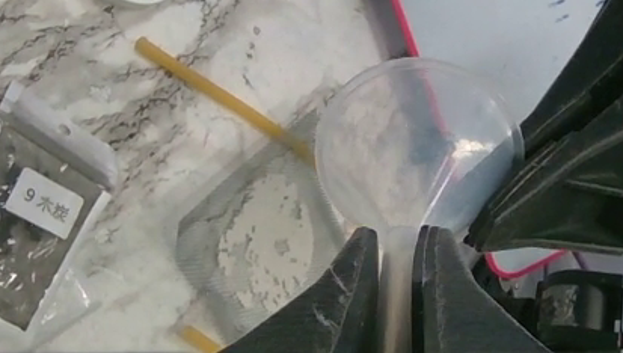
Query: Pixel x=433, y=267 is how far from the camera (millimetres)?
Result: approx. 112 mm
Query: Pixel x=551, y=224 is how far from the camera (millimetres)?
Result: approx. 203 mm
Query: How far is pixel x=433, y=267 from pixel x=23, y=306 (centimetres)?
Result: approx. 22.5 cm
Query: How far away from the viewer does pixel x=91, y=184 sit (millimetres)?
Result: approx. 318 mm
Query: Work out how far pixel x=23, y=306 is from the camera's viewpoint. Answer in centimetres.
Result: approx. 28.9 cm
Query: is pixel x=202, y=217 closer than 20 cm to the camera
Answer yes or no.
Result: no
